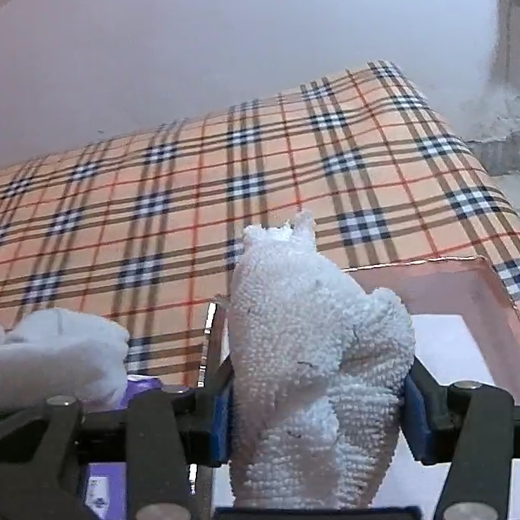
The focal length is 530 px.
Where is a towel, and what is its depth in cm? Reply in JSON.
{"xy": [313, 351], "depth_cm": 10.6}
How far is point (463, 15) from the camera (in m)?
0.965
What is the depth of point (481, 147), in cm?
114.8
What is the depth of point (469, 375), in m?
0.300
